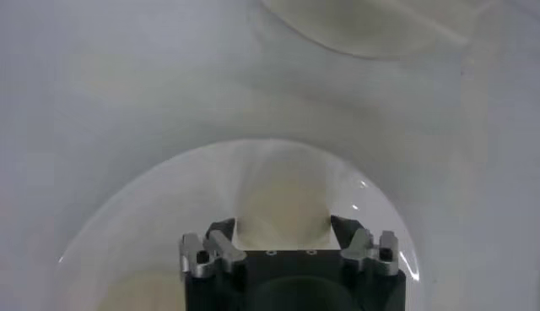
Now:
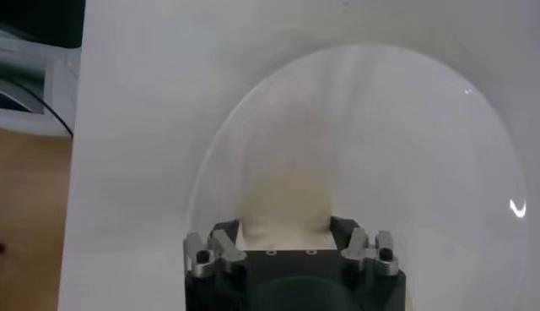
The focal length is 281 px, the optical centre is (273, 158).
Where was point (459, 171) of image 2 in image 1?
hidden
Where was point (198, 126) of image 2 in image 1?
[74, 210]
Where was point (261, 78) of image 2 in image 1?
[153, 160]
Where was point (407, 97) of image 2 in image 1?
[309, 189]
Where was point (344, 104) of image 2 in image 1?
[241, 193]
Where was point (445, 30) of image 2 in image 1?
[359, 118]
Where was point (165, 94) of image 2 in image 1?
[38, 174]
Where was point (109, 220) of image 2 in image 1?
out of view
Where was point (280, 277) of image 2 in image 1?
on the gripper
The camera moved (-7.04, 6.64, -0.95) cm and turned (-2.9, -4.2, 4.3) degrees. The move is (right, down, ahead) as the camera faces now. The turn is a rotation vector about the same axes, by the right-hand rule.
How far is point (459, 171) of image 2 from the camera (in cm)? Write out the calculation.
In image 1: hidden, so can't triangulate
Depth ~ 26.7 cm
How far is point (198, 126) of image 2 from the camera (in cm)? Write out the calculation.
In image 1: (74, 210)
Lens distortion: small
Corrected for the turn = (74, 210) rotated by (2.9, 4.2, -4.3) degrees = (109, 207)
Shift in x = 109 - 198 = -89 px
Pixels from centre = 109 - 273 = -164 px
Depth = (focal length * move right - pixels from centre * move ahead) / shift = (281 * (-7.04) - (-164) * (-0.95)) / (-89) = (-1978.24 - 155.8) / (-89) = -2134.04 / (-89) = 24.0 cm
